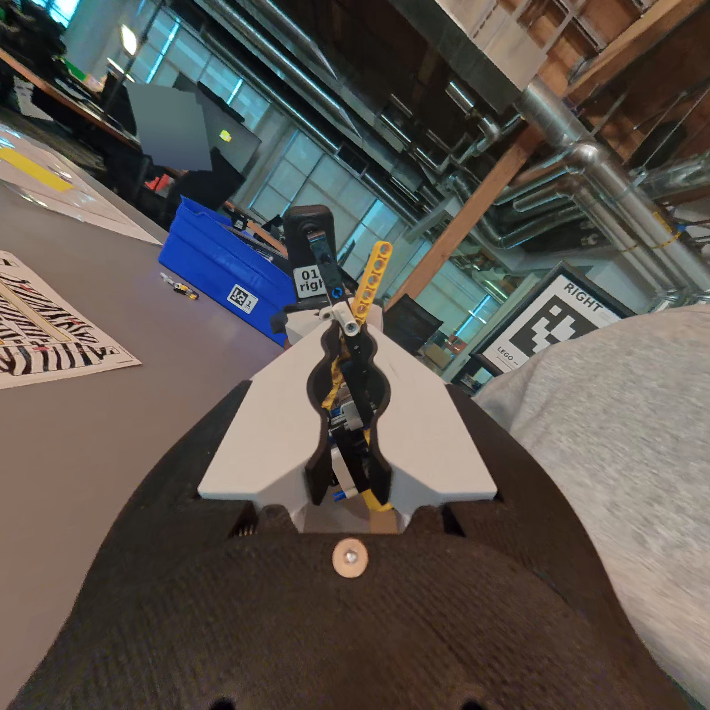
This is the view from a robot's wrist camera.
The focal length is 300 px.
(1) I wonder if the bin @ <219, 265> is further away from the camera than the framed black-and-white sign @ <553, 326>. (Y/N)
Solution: N
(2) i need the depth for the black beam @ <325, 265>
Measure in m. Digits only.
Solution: 0.140
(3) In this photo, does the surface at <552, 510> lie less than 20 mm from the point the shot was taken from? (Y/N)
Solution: N
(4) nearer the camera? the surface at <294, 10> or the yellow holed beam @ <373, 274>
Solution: yellow holed beam @ <373, 274>
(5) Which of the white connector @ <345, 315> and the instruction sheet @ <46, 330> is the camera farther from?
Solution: instruction sheet
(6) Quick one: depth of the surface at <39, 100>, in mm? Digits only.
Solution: 1592
